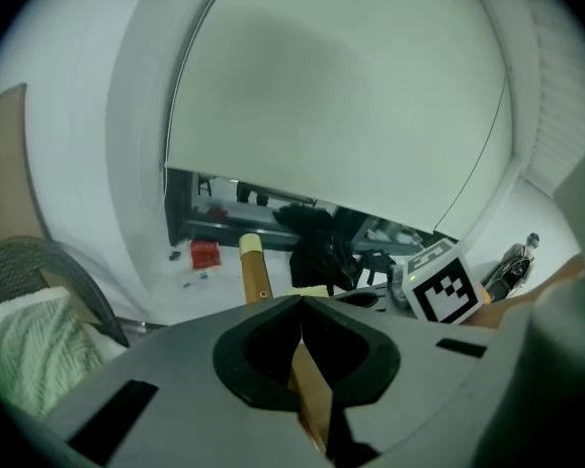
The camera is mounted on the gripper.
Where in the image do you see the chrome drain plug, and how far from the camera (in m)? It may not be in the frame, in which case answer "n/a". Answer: n/a
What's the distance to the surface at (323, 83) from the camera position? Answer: 0.298m
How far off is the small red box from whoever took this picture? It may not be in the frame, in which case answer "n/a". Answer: 0.596m
